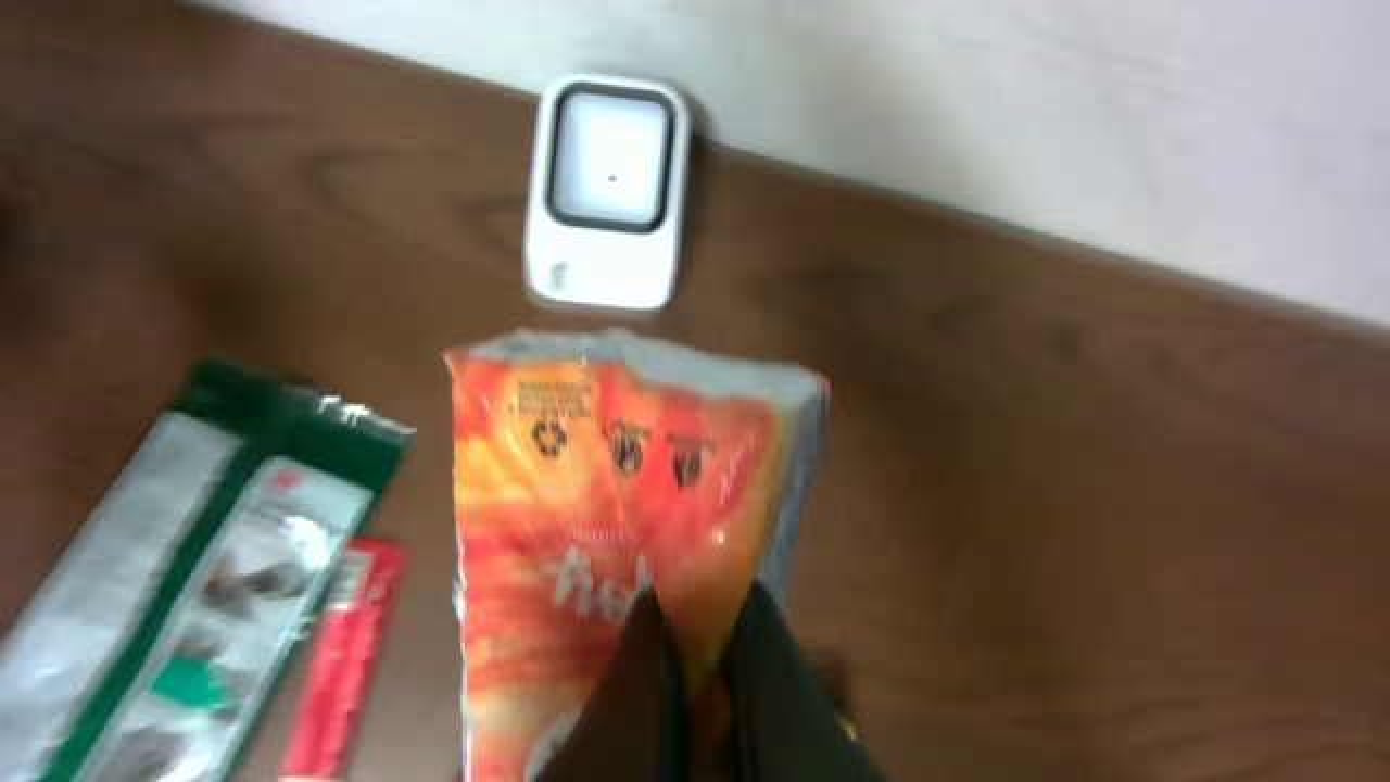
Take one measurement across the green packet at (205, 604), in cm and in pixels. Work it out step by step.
Physical span ≈ 13.5 cm
Endpoints: (78, 536), (290, 650)
Apparent span = √((290 - 78)² + (650 - 536)²) = 241 px
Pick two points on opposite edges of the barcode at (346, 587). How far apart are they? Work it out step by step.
Physical span ≈ 3.1 cm
Endpoints: (339, 608), (358, 552)
Apparent span = √((358 - 339)² + (608 - 552)²) = 59 px
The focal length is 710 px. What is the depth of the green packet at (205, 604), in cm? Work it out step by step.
Depth = focal length · physical span / apparent span = 710 · 13.5 / 241 = 39.8 cm
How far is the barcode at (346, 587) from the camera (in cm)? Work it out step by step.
Depth = focal length · physical span / apparent span = 710 · 3.1 / 59 = 37.3 cm
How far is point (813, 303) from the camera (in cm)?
49.1
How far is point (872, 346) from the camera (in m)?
0.49
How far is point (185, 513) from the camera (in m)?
0.39
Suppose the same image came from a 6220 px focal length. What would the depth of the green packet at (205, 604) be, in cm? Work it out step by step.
Depth = focal length · physical span / apparent span = 6220 · 13.5 / 241 = 348.4 cm
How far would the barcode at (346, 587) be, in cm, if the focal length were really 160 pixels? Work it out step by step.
Depth = focal length · physical span / apparent span = 160 · 3.1 / 59 = 8.4 cm
